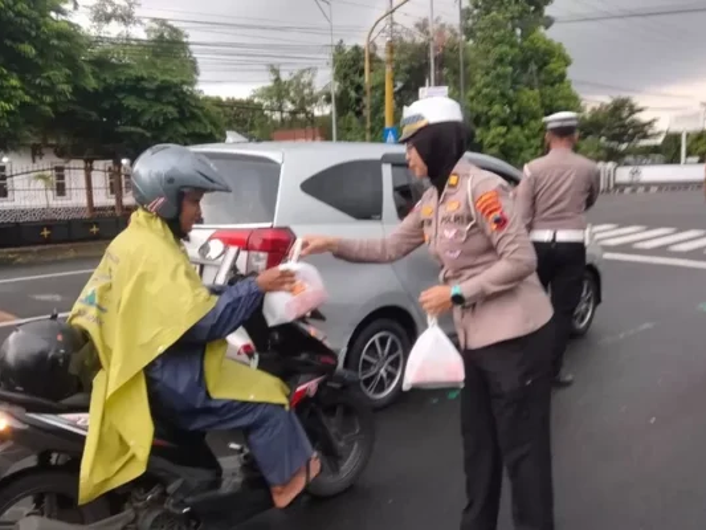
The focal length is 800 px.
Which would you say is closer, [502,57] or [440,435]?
[440,435]

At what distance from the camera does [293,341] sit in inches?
142

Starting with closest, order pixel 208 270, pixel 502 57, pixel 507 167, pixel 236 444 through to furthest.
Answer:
pixel 236 444 < pixel 208 270 < pixel 507 167 < pixel 502 57

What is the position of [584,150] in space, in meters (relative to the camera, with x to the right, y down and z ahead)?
(13.51, -6.68, 46.68)

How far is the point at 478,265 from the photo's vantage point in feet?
9.81

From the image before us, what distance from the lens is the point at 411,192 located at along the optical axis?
555 cm

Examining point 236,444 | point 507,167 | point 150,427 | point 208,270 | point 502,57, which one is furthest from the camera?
point 502,57

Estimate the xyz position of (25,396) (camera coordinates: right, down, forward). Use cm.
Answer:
(-114, 46, 282)

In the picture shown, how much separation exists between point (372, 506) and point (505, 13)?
3163 cm

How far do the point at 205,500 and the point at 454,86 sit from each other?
31041 mm

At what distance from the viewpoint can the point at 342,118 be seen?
36098mm

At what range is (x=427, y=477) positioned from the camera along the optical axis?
4.37 m

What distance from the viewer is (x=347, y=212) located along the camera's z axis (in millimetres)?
5118

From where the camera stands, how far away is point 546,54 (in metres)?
34.1

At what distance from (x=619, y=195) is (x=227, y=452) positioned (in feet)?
112

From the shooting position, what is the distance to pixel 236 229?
466cm

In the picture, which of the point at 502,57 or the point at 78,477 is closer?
the point at 78,477

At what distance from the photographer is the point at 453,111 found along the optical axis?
2.94 metres

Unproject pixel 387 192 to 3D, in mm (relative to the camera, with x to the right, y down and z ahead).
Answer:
(231, -483, 5370)

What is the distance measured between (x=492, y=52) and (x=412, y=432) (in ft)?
96.6

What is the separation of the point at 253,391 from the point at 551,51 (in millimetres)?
33579

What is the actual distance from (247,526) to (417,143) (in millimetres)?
2038
